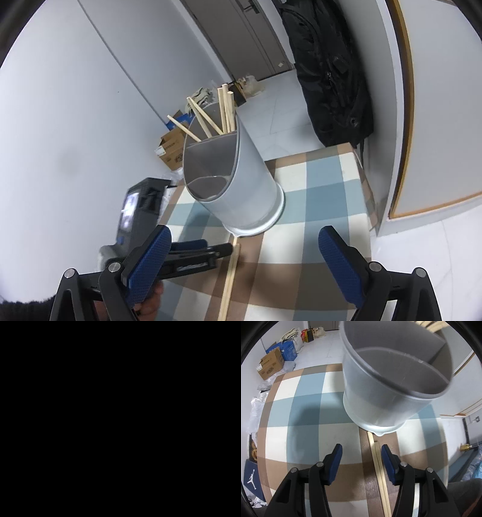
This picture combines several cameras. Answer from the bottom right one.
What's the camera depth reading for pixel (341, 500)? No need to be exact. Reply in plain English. Looking through the camera, pixel (341, 500) is about 9 cm away.
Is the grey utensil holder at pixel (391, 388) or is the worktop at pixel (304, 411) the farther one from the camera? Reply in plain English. Between the worktop at pixel (304, 411) and the grey utensil holder at pixel (391, 388), the one that lies farther from the camera is the worktop.
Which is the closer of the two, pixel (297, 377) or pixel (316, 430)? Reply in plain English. For pixel (297, 377) versus pixel (316, 430), closer to the camera is pixel (316, 430).
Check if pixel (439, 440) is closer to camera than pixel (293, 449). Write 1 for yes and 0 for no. 0
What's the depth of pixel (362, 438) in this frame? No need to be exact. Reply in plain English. Pixel (362, 438) sits 13 cm from the camera.
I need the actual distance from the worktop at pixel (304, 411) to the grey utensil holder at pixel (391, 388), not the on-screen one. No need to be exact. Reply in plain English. The Euclidean distance from the worktop at pixel (304, 411) to the grey utensil holder at pixel (391, 388) measures 13 cm.
